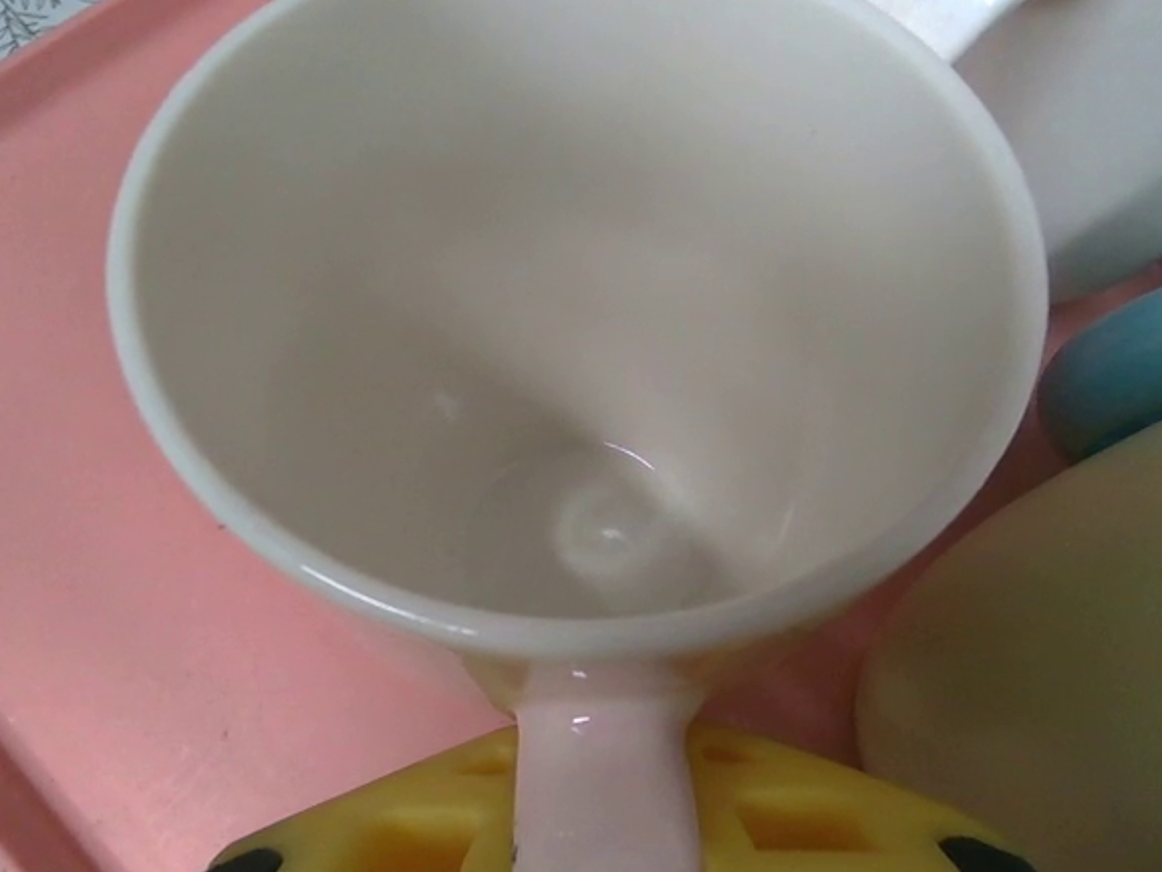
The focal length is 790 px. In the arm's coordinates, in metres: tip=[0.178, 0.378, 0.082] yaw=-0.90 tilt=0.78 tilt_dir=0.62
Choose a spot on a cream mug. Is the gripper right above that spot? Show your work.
Cream mug: pixel (570, 317)
Where the gripper would land: (605, 756)
Error right in the picture: about -0.004 m
Error up in the picture: about 0.069 m
Picture right, in the arm's axes = (cos(yaw), sin(yaw)) = (cos(-0.90), sin(-0.90)) = (0.622, -0.783)
Picture up, in the arm's axes = (-sin(yaw), cos(yaw)) = (0.783, 0.622)
Move = error right * picture right + error up * picture up = -0.004 * (0.622, -0.783) + 0.069 * (0.783, 0.622) = (0.052, 0.046) m
Goal = tip + move = (0.178, 0.378) + (0.052, 0.046) = (0.230, 0.424) m
Length of the move = sqrt(0.052^2 + 0.046^2) = 0.069 m
Lined up (within 0.02 m)? 0.069 >= 0.02, so no
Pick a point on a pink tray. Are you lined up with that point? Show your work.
Pink tray: pixel (107, 617)
Where the gripper would land: (605, 756)
Error right in the picture: about -0.095 m
Error up in the picture: about 0.025 m
Picture right, in the arm's axes = (cos(yaw), sin(yaw)) = (cos(-0.90), sin(-0.90)) = (0.622, -0.783)
Picture up, in the arm's axes = (-sin(yaw), cos(yaw)) = (0.783, 0.622)
Move = error right * picture right + error up * picture up = -0.095 * (0.622, -0.783) + 0.025 * (0.783, 0.622) = (-0.040, 0.090) m
Goal = tip + move = (0.178, 0.378) + (-0.040, 0.090) = (0.138, 0.468) m
Length of the move = sqrt((-0.040)^2 + 0.090^2) = 0.098 m
Lined up (within 0.02 m)? 0.098 >= 0.02, so no
